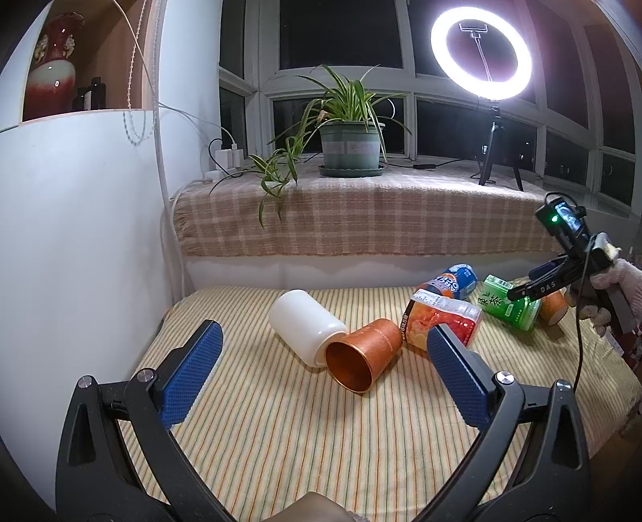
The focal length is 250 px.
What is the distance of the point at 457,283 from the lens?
35.6cm

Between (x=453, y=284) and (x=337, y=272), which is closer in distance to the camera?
(x=453, y=284)

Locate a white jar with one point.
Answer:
[305, 325]

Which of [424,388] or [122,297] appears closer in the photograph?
[424,388]

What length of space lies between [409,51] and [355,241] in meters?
1.05

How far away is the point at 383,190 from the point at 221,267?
35.5 centimetres

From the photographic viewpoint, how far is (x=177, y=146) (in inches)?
17.33

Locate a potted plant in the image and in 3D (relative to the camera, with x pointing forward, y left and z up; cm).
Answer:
(350, 133), at (44.6, -5.5, 24.1)

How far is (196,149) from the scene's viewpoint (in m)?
0.52

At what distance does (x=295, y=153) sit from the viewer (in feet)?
1.22

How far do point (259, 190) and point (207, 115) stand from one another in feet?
1.17

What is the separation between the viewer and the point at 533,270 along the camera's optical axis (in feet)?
1.00

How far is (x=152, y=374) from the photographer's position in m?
0.06

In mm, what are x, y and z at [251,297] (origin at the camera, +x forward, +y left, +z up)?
(451, 135, -80)

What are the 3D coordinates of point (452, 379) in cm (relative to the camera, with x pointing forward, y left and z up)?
(7.8, -5.1, -4.8)

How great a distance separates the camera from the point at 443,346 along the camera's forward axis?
0.294 feet

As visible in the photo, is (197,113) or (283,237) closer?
(283,237)

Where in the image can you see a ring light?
(480,54)

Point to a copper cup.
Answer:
(363, 357)

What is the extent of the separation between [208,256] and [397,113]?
1017mm

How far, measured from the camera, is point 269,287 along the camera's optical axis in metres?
0.50
